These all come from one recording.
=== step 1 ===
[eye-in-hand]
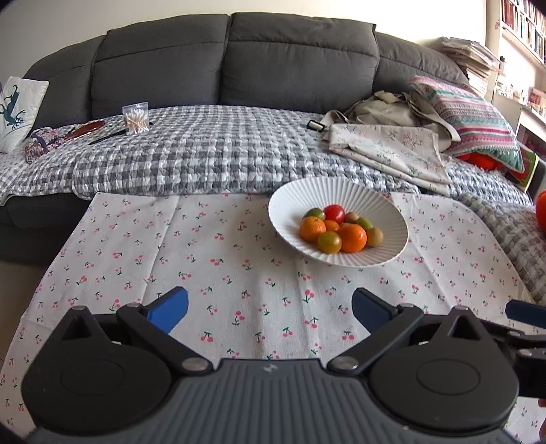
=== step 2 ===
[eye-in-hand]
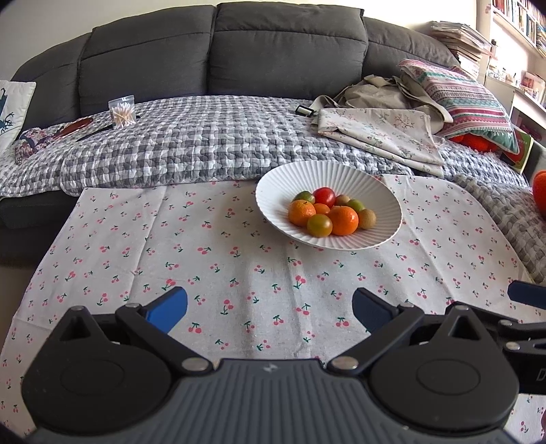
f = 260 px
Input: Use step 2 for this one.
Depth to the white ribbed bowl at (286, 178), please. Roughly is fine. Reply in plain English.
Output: The depth of the white ribbed bowl at (286, 178) is 41 cm.
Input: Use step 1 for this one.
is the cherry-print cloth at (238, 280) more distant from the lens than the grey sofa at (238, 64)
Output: Nope
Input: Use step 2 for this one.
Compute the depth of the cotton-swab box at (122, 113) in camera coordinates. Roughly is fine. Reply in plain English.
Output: The camera sees the cotton-swab box at (122, 113) at a depth of 52 cm.
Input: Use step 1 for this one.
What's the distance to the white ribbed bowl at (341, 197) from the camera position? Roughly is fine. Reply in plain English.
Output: From where the picture was taken, the white ribbed bowl at (341, 197) is about 43 cm away.
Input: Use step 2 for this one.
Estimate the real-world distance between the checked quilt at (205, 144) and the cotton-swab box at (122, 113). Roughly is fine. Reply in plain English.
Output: Going straight from the checked quilt at (205, 144) to the cotton-swab box at (122, 113) covers 30 cm.
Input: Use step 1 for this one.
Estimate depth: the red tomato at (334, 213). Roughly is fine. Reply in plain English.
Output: The red tomato at (334, 213) lies at roughly 38 cm from the camera.
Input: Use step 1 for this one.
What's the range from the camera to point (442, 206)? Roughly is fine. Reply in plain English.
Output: Looking through the camera, point (442, 206) is about 45 cm away.
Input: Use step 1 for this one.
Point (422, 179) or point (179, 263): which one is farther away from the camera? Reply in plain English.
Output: Checking point (422, 179) against point (179, 263), the farther from the camera turns out to be point (422, 179).
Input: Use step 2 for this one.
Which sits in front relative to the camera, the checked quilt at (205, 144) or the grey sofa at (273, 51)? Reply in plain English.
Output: Comparing the checked quilt at (205, 144) with the grey sofa at (273, 51), the nearer to the camera is the checked quilt.
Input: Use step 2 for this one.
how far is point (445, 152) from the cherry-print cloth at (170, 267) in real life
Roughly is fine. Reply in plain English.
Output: Taking depth into account, the cherry-print cloth at (170, 267) and point (445, 152) are 67 cm apart.
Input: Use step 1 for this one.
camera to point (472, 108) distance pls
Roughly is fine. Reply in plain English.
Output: The camera sees point (472, 108) at a depth of 54 cm.
